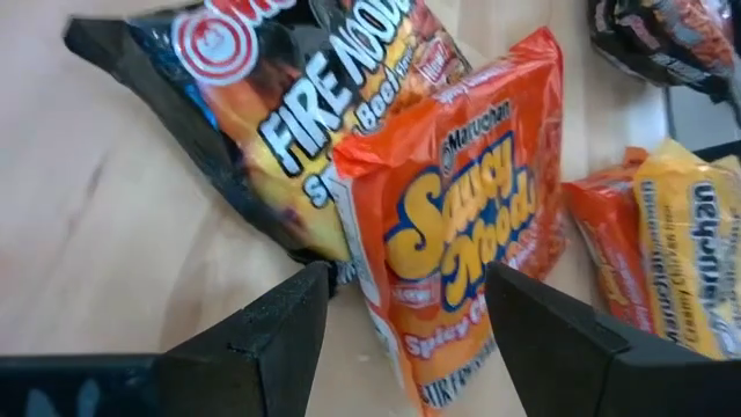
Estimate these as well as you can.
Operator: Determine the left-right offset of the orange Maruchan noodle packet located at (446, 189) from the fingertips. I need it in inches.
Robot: right by 0.5 inches
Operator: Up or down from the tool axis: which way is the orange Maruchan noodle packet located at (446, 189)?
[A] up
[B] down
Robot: A
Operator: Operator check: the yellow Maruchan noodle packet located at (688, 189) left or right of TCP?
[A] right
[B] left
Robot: A
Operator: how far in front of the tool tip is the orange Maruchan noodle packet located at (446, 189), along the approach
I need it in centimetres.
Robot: 1.1 centimetres
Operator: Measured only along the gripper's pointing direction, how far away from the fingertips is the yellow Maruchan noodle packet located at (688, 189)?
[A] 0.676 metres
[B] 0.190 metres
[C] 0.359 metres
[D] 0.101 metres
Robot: D
